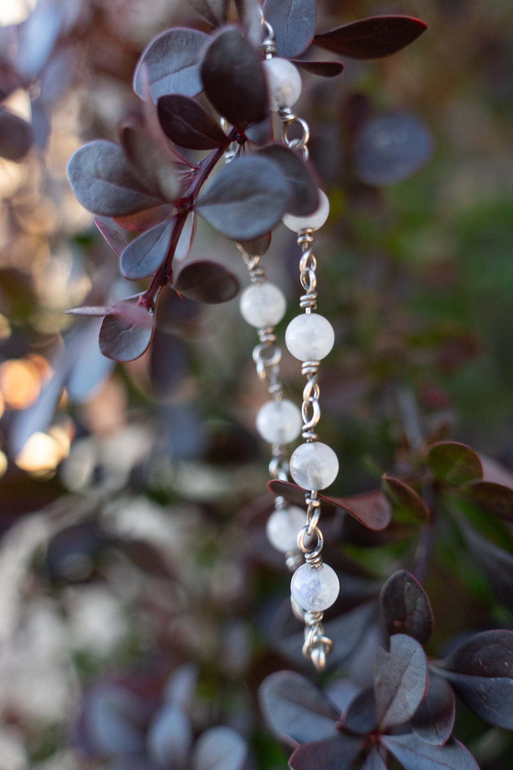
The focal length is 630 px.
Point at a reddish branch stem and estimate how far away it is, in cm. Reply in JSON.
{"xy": [181, 222], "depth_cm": 7.6}
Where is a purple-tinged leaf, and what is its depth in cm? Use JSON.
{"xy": [354, 505], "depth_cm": 8.1}
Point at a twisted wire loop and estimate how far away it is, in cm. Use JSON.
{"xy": [307, 270], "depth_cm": 8.1}
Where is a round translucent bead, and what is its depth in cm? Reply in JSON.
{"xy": [281, 83], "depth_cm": 7.7}
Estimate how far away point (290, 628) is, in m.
0.106
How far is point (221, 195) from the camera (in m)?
0.070
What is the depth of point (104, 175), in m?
0.075
